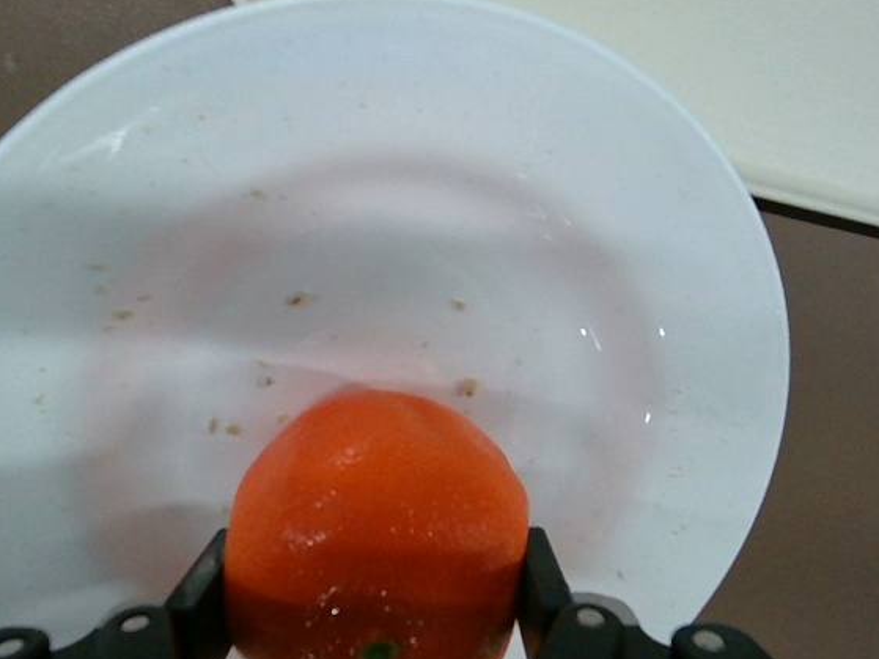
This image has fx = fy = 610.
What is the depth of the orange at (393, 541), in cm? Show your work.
Actual size ≈ 6.2 cm
Opposite edges: (227, 541), (525, 541)
Size in the image = 525 - 227 = 298 px
Distance from the camera = focal length * actual size / size in the image = 610 * 6.2 / 298 = 12.7 cm
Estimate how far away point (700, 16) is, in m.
0.16
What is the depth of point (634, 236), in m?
0.16
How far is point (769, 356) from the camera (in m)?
0.17
